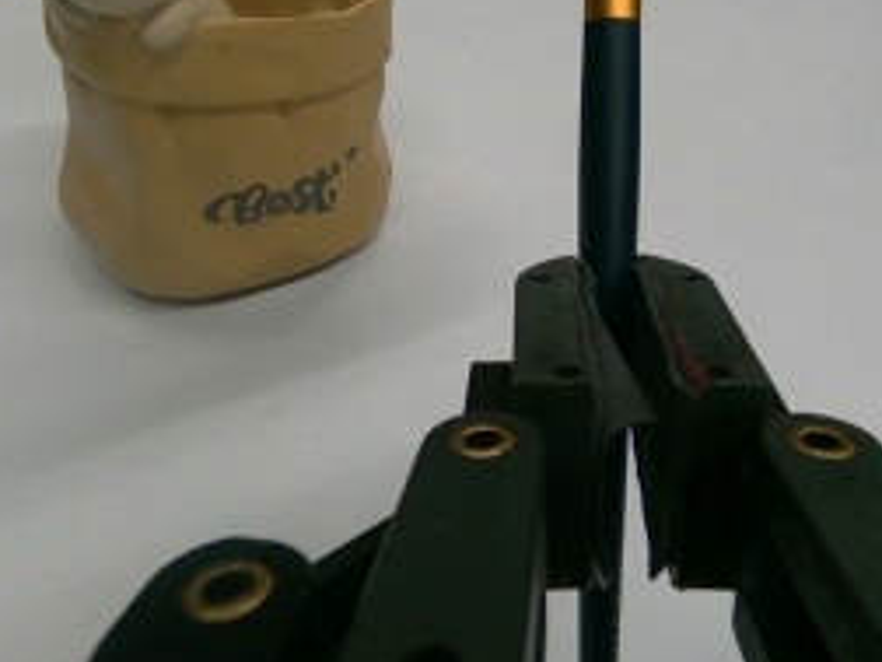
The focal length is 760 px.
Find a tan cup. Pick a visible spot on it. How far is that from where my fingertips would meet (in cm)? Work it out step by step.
Where the fingertips would meet: pixel (597, 338), depth ≈ 11.4 cm
Tan cup: pixel (225, 176), depth ≈ 17.1 cm
Forward = object depth - fingertip depth = 17.1 - 11.4 = 5.7 cm
Right of the fingertips ≈ -7.9 cm
Down from the fingertips ≈ -3.3 cm
Straight-line distance = sqrt(forward^2 + right^2 + down^2) = sqrt(5.7^2 + (-7.9)^2 + (-3.3)^2) = 10.3 cm
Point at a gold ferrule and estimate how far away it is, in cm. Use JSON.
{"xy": [621, 5], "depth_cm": 8.8}
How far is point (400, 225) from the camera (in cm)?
23.3
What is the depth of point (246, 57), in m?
0.157
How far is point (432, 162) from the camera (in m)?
0.259
